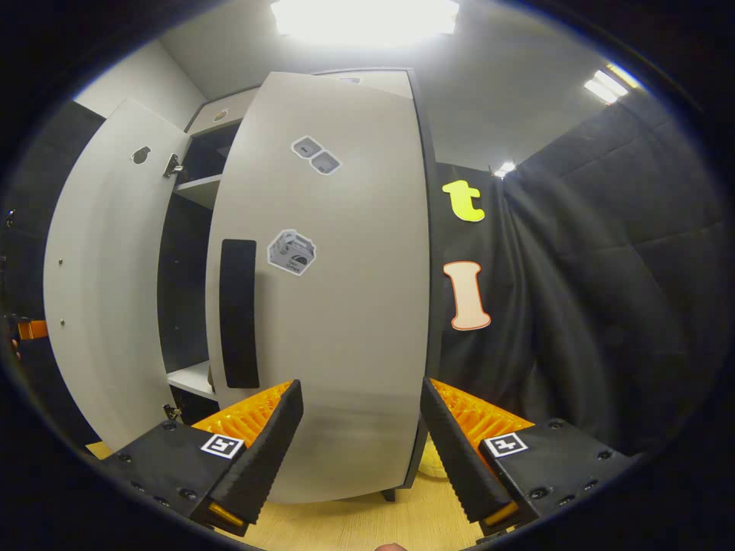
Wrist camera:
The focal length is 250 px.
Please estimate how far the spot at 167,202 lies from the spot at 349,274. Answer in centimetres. 44.7 centimetres
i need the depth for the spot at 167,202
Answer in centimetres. 36.7 centimetres
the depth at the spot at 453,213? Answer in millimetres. 1023 millimetres
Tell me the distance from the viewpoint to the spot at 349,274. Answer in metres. 0.278 metres
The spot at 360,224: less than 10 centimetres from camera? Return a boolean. false
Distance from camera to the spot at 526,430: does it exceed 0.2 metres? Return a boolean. false
